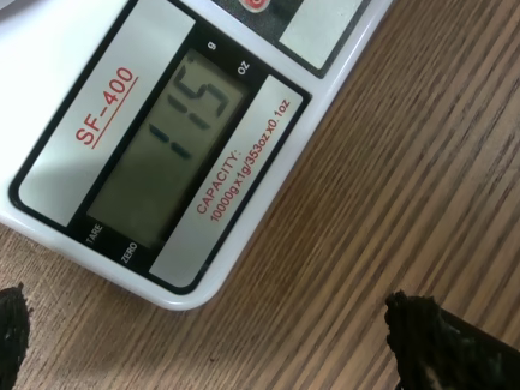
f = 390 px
How big is the sideways gap from the hand to the scale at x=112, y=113, and which way? I need it in cm. Answer in JSON. Count right as positive.
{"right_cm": -2.7}
How big is the sideways gap from the hand to the display at x=141, y=196, and which way? I need it in cm. Answer in JSON. Count right as positive.
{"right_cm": -2.0}
Vertically, in the tool's frame, how far is it from the tool tip's line to the scale? I need it in cm. Answer in JSON. Use signs: + is up.
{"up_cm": 4.2}
How much distance separates the camera from the display at x=141, y=196? I need it in cm. Answer in JSON.
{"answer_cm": 10.4}
What's the remaining forward stroke to the scale? I need it in cm. Answer in JSON.
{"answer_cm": 2.7}
